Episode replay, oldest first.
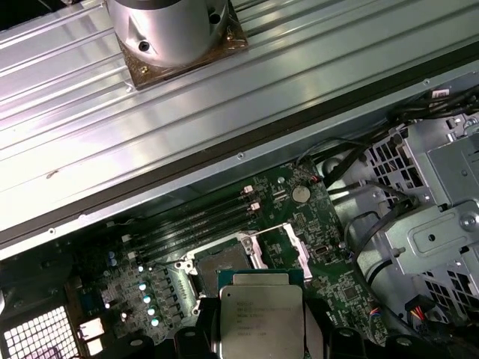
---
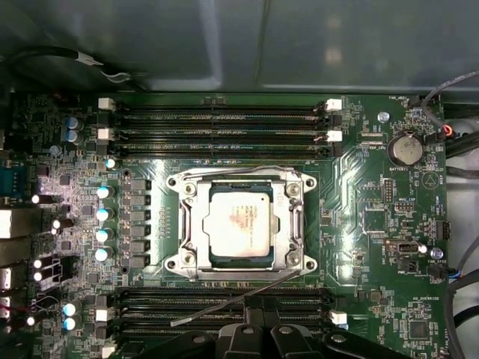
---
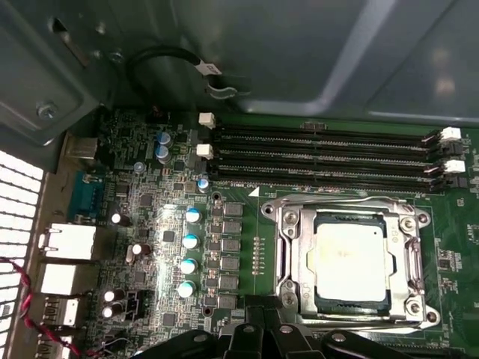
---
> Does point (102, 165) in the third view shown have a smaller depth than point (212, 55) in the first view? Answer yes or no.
yes
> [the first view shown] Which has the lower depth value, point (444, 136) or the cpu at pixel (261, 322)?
the cpu at pixel (261, 322)
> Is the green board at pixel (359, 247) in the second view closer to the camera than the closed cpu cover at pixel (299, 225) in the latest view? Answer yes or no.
no
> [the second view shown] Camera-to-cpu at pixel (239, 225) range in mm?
194mm
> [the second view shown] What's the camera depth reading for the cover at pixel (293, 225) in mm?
196mm
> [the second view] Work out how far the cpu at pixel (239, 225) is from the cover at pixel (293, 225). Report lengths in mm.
36mm
